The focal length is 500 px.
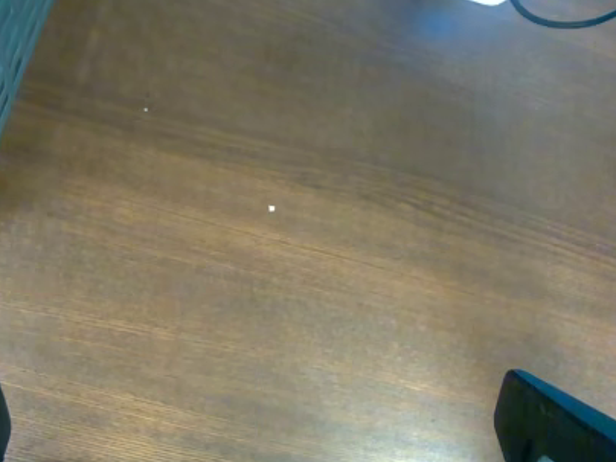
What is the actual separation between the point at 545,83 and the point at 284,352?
444mm

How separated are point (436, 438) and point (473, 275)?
16.3cm

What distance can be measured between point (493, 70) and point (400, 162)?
17.5cm

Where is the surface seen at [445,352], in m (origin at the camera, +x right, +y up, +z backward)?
(0.131, -0.118, -0.493)

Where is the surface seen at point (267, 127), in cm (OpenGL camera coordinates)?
(-4.1, 10.3, -49.0)

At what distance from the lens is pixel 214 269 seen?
44.3cm

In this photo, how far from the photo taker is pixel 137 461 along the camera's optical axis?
0.39 metres

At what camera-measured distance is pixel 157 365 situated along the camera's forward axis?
411 millimetres

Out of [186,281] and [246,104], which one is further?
[246,104]

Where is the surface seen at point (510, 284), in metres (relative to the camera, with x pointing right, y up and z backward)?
(0.206, -0.055, -0.532)

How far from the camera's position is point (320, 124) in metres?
0.51

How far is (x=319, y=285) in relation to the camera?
0.47 metres

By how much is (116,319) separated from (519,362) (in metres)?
0.39

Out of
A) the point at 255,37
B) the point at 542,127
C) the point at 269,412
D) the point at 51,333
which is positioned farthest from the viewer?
the point at 542,127

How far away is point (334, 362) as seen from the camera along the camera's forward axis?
458 mm

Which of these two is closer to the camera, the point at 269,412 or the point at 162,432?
the point at 162,432

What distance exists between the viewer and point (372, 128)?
0.53 m

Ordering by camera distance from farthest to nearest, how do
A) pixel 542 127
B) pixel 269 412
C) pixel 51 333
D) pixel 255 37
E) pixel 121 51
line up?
pixel 542 127
pixel 255 37
pixel 121 51
pixel 269 412
pixel 51 333

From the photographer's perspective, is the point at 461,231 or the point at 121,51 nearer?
the point at 121,51

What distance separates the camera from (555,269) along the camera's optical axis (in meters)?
0.55

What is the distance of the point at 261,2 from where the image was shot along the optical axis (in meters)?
0.52

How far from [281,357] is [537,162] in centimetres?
36.3

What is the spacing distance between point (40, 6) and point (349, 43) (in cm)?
30.9
